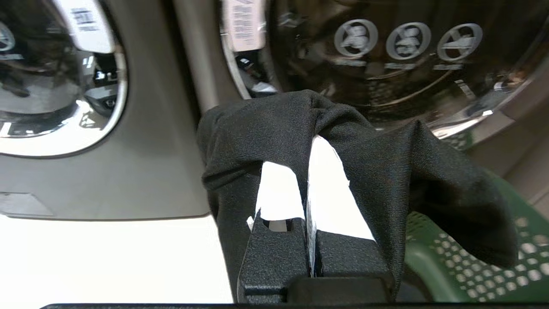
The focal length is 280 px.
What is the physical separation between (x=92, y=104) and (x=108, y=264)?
46.1 centimetres

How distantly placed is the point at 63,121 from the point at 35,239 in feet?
1.594

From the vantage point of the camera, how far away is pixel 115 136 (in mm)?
583

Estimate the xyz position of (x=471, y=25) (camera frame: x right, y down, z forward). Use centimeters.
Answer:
(27.0, -17.8, 38.8)

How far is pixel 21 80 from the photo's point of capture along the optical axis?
1.629 feet

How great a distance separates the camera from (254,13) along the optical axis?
37.9cm

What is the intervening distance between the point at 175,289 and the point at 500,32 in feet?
2.690

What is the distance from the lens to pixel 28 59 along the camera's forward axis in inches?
18.49

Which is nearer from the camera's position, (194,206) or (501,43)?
(501,43)

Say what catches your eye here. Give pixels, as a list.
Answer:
- black garment (266,124)

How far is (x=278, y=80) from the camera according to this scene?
0.451 metres

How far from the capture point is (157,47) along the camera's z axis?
1.536 ft

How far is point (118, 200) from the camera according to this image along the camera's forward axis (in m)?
0.749

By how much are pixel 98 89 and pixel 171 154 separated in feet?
0.635

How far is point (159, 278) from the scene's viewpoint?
0.720 meters

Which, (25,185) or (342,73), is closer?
(342,73)

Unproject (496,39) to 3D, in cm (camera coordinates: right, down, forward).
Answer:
(31.4, -16.4, 39.9)
